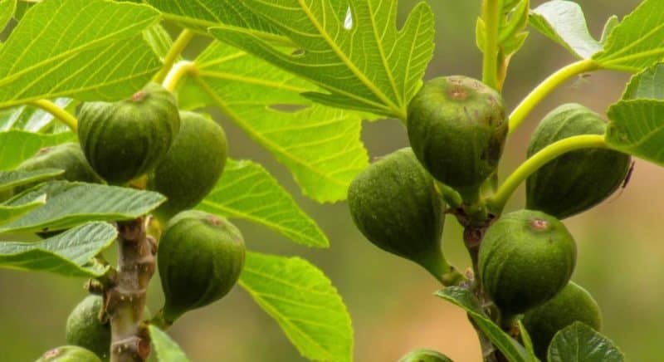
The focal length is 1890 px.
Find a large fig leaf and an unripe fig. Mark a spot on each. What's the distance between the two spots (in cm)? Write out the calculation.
Large fig leaf: pixel (281, 119), depth ~ 81.5 cm
Unripe fig: pixel (399, 209), depth ~ 65.4 cm
Gap in the image plane ~ 5.8 cm
Depth gap = 81.5 - 65.4 = 16.1 cm
Total distance = sqrt(gap in the image plane**2 + depth gap**2) = sqrt(5.8**2 + 16.1**2) = 17.1 cm
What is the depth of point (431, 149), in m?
0.625
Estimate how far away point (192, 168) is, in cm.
68.5
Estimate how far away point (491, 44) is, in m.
0.660
